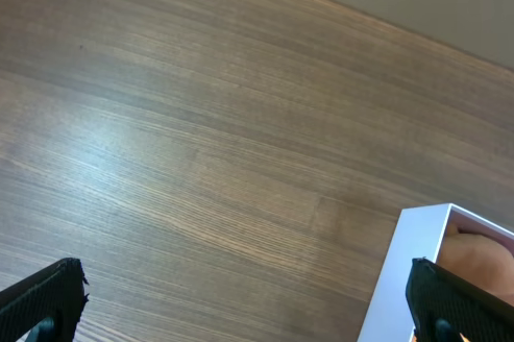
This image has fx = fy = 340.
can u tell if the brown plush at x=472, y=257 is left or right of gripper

right

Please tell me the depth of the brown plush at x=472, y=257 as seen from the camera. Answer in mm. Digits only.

349

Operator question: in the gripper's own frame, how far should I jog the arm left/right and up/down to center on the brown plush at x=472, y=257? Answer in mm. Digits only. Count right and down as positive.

[235, 177]

